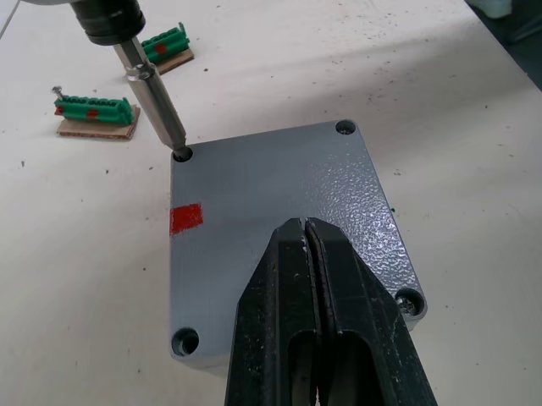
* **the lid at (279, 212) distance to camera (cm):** 10.8
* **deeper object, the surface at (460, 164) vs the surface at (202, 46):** surface at (202, 46)
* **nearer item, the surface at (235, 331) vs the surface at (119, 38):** surface at (235, 331)
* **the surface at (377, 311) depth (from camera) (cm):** 6.1
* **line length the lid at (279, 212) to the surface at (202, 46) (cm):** 20.3
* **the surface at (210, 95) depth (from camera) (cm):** 22.6
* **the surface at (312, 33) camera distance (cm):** 26.1
